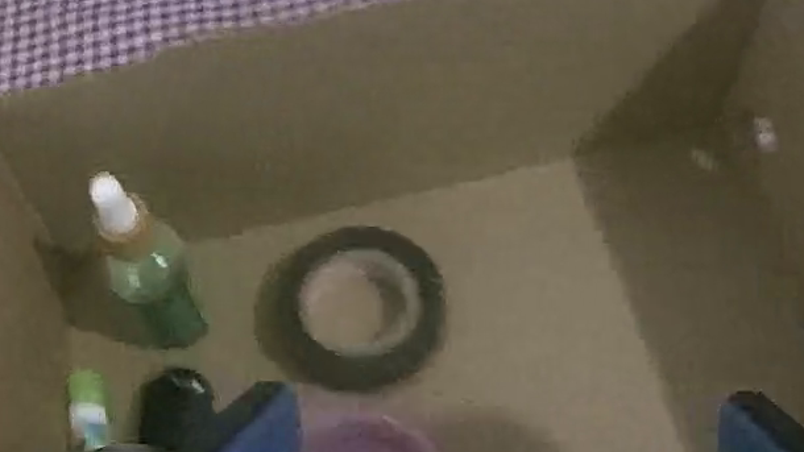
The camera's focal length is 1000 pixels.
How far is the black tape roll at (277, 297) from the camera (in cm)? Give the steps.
Actual size ≈ 6.5 cm
Edges: (351, 226), (351, 393)
Size in pixels = 393 − 226 = 167 px
Depth = focal length × actual size ÷ size in pixels = 1000 × 6.5 ÷ 167 = 38.9 cm
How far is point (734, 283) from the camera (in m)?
0.387
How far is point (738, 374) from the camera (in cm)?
36.6
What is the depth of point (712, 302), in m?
0.383
